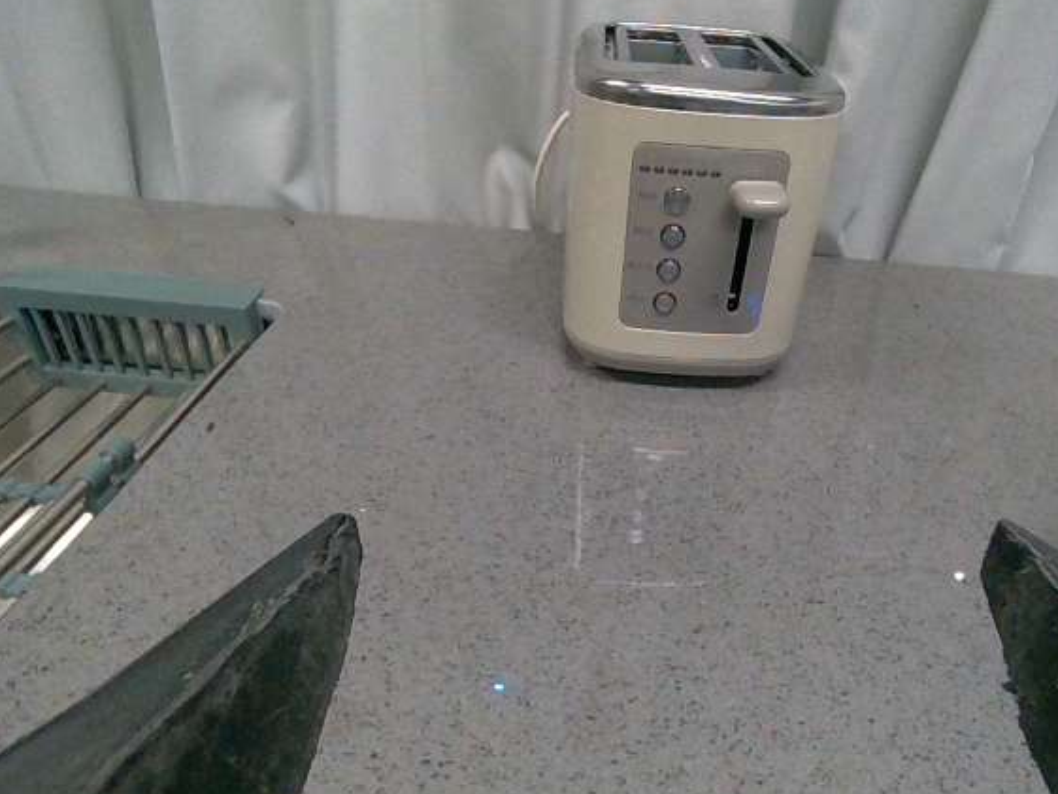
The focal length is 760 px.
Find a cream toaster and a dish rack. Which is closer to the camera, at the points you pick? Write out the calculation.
Cream toaster: pixel (702, 127), depth ≈ 39.9 cm
Dish rack: pixel (108, 355), depth ≈ 60.3 cm
Compare the depths: 39.9 < 60.3
Closer: cream toaster
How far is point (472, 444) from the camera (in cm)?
43.5
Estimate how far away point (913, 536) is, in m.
0.389
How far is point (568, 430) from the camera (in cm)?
45.1
